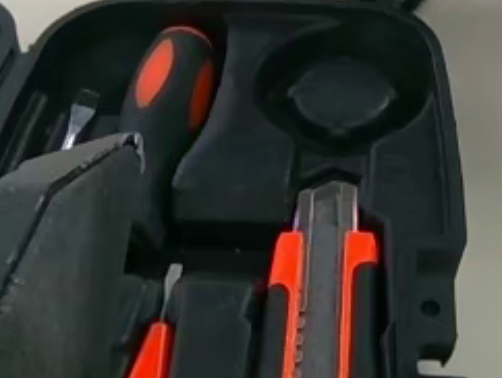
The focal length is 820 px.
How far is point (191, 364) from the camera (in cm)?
19.3
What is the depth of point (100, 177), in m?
0.089
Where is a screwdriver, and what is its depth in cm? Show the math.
Location: (169, 98)
Endpoints: (120, 117), (190, 142)
Apparent span = sqrt((190 - 120)^2 + (142 - 117)^2) = 74 px
Real span: about 2.3 cm
Depth = focal length * real span / apparent span = 820 * 2.3 / 74 = 25.5 cm
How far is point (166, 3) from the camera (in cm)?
29.1
